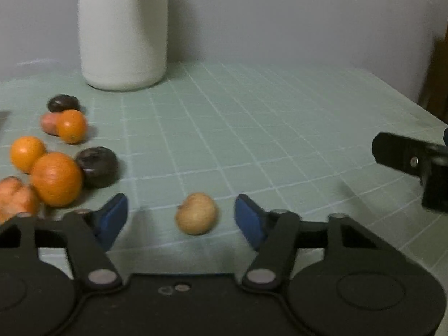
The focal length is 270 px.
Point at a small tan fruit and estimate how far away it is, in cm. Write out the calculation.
Position in the image: (197, 213)
Edge pixels: (183, 232), (211, 197)
Apparent size = √((211 − 183)² + (232 − 197)²) = 45 px
Real size ≈ 2.8 cm
Distance = focal length × real size / apparent size = 270 × 2.8 / 45 = 16.8 cm
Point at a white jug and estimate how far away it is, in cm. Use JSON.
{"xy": [124, 13], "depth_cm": 30.2}
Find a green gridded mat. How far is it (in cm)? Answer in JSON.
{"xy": [262, 126], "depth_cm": 30.1}
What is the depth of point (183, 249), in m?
0.16
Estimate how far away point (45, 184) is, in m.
0.16
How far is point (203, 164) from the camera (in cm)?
23.5
